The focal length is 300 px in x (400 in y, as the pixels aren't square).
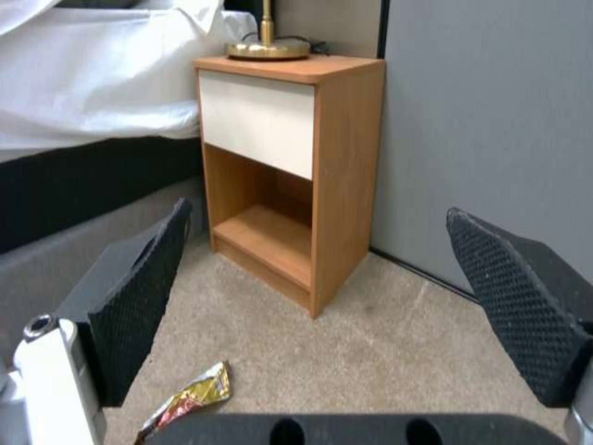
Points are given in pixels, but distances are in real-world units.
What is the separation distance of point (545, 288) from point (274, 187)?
1.041 metres

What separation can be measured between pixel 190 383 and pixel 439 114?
70.9 cm

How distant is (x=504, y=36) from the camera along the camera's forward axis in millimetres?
590

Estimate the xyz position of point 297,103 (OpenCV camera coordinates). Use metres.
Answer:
(0.002, -0.181, 0.583)

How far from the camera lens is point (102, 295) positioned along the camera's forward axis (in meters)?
0.078

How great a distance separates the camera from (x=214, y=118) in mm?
760

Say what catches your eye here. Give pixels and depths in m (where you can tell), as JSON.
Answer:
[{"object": "wooden nightstand", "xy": [290, 173]}, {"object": "yellow wrapper", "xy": [192, 396], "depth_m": 0.544}]

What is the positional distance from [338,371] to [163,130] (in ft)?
1.929

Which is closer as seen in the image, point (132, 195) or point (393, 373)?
point (393, 373)

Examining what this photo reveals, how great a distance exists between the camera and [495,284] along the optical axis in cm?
9.2

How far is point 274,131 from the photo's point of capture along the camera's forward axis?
0.640 metres

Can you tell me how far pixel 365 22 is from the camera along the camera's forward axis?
76.0 centimetres

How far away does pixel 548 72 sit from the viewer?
1.848 feet

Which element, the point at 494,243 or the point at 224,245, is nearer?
the point at 494,243

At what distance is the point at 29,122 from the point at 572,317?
2.459ft

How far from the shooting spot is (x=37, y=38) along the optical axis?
53.6 cm

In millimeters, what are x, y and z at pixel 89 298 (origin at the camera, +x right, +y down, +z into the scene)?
(-53, 13, 77)

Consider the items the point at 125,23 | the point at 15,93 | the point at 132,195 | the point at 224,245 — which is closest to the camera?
the point at 15,93
